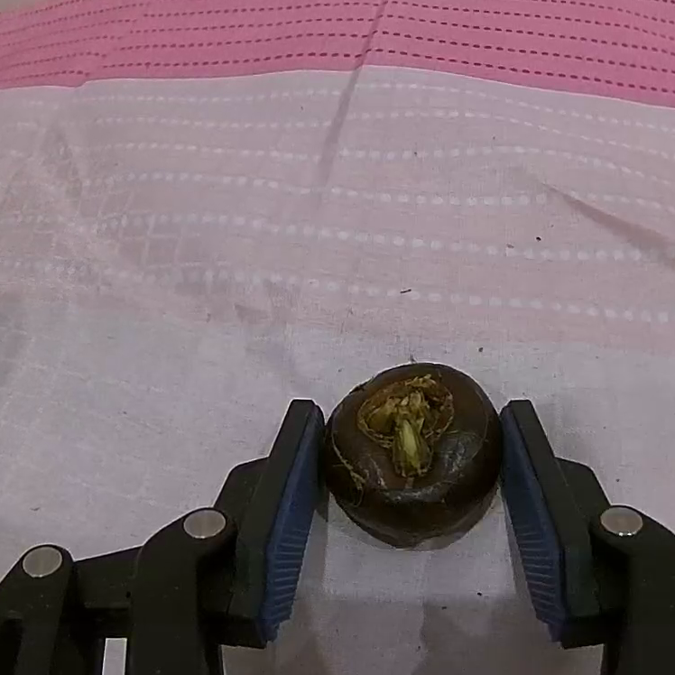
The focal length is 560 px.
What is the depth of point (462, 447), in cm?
10.3
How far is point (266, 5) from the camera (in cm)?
27.3
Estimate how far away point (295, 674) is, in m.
0.089
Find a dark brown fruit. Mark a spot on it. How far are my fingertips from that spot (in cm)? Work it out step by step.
Where the fingertips would meet: pixel (412, 428), depth ≈ 12.9 cm
Dark brown fruit: pixel (412, 444), depth ≈ 10.2 cm
Ahead = object depth - fingertip depth = 10.2 - 12.9 = -2.7 cm
Right of the fingertips ≈ 0.0 cm
Down from the fingertips ≈ -0.5 cm
Straight-line distance = √(ahead² + right² + down²) = √((-2.7)² + 0.0² + (-0.5)²) = 2.7 cm
